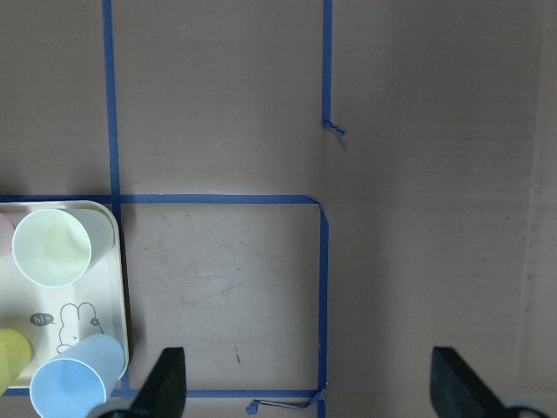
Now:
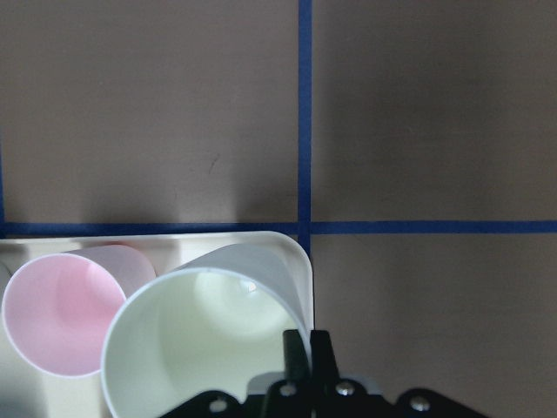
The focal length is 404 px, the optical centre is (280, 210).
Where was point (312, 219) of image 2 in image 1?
[121, 193]
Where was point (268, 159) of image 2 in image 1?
[88, 152]
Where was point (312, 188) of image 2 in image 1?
[119, 172]
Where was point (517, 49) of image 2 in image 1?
[253, 79]
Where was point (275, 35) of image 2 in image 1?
[89, 67]
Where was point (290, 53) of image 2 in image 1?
[100, 80]
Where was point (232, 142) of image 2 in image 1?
[63, 139]
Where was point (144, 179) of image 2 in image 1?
[4, 164]
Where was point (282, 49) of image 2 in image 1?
[94, 77]
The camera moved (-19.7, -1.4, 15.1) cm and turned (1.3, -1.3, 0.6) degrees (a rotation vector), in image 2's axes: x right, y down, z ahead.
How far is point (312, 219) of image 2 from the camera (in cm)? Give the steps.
Same point in image 1: (121, 193)
Lens distortion: small
Corrected for the turn = (121, 193) rotated by (-1.3, 1.3, -0.6) degrees = (131, 204)
Parallax in x = 131 - 312 = -181 px
Pixels from centre = 131 - 280 = -149 px
Depth = (focal length × move right - pixels from centre × move ahead) / parallax = (404 × (-19.7) - (-149) × 15.1) / (-181) = (-7958.8 - (-2249.9)) / (-181) = -5708.9 / (-181) = 31.5 cm
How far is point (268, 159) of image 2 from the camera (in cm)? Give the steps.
Same point in image 1: (88, 152)
Lens distortion: small
Corrected for the turn = (88, 152) rotated by (-1.3, 1.3, -0.6) degrees = (99, 164)
Parallax in x = 99 - 268 = -169 px
Pixels from centre = 99 - 280 = -181 px
Depth = (focal length × move right - pixels from centre × move ahead) / parallax = (404 × (-19.7) - (-181) × 15.1) / (-169) = (-7958.8 - (-2733.1)) / (-169) = -5225.7 / (-169) = 30.9 cm
